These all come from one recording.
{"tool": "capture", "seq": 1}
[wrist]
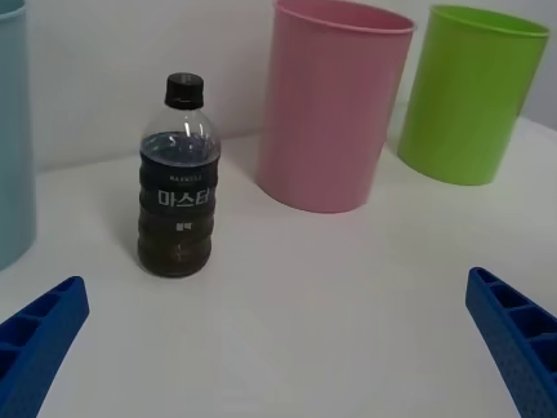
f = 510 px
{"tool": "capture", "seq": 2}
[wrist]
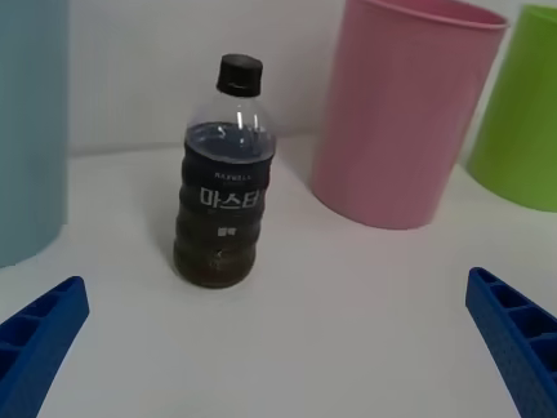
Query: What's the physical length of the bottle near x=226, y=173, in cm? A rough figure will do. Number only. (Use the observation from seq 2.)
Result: 19
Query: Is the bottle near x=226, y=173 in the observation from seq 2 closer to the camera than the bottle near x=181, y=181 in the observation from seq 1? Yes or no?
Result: yes
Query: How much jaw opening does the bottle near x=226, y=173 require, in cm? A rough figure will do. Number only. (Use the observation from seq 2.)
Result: 7
